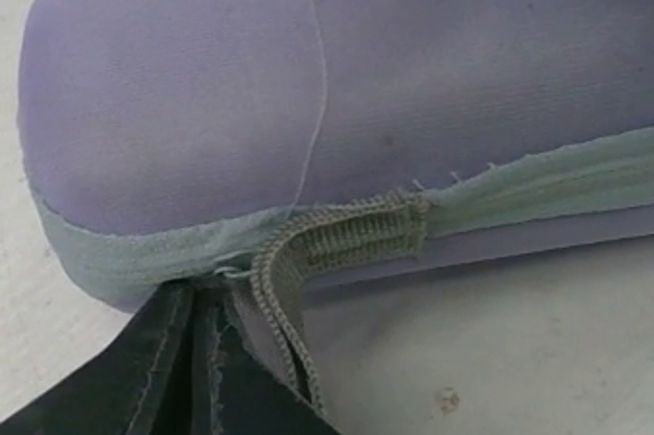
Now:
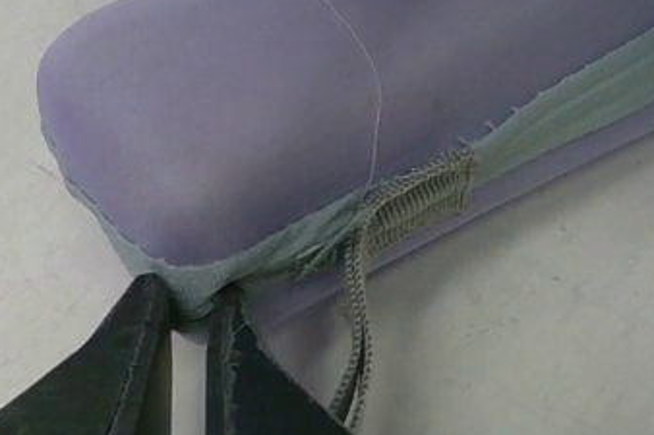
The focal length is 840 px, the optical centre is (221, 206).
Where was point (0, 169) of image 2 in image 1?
hidden
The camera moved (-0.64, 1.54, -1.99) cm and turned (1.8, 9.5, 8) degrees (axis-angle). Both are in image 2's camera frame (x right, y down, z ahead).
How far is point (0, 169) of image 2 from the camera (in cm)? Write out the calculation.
Same point in image 1: hidden, so can't triangulate
Depth ≈ 22.0 cm
